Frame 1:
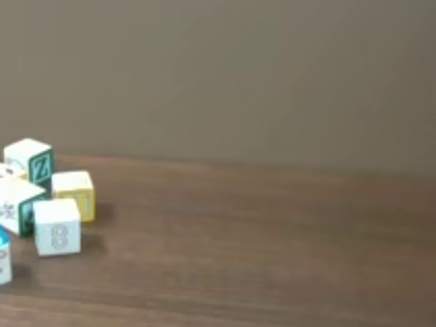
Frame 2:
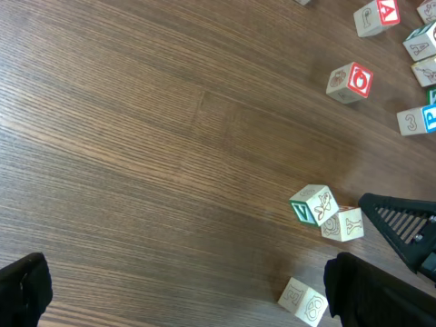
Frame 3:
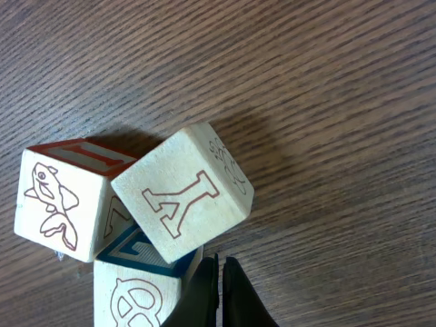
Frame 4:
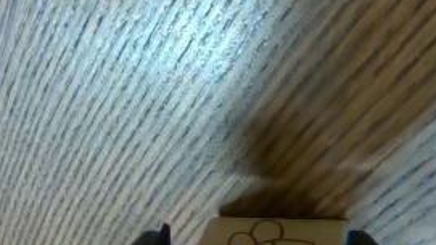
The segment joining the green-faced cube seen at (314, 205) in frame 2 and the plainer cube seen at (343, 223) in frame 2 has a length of 4.0 cm.
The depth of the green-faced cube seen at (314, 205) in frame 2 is 29.3 cm.
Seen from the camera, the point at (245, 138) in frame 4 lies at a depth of 10.4 cm.
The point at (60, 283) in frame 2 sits 23.0 cm from the camera.
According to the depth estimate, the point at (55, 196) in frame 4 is 13.8 cm from the camera.
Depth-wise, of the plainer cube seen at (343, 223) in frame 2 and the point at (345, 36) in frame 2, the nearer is the plainer cube seen at (343, 223) in frame 2.
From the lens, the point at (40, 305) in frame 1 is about 40.8 cm away.
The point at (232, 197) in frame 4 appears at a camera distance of 11.6 cm.
